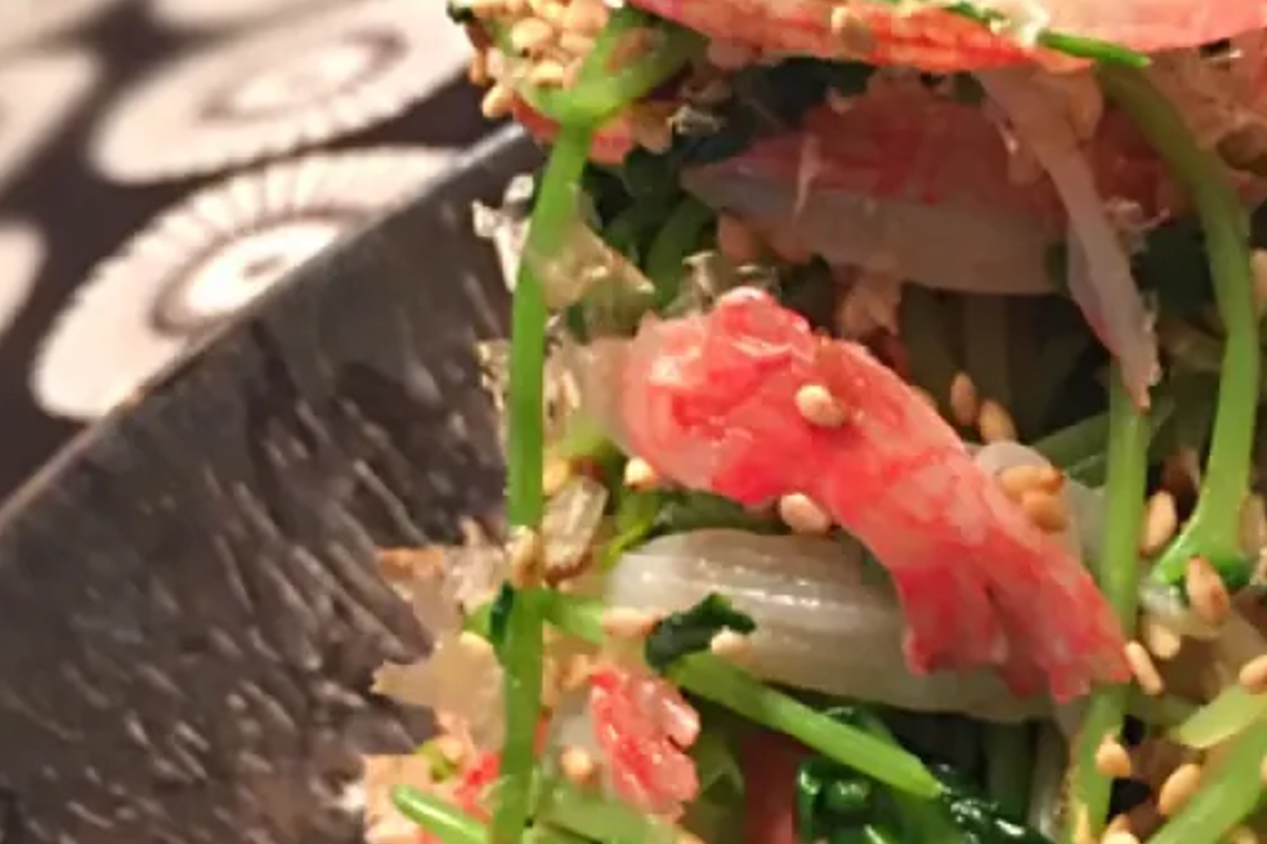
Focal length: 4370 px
Tell me the width of the shredded crab meat at (869, 489) in the real world.
=> 1.1 centimetres
Checking: how far is the shredded crab meat at (869, 489) from my camera right now?
=> 33.2 centimetres
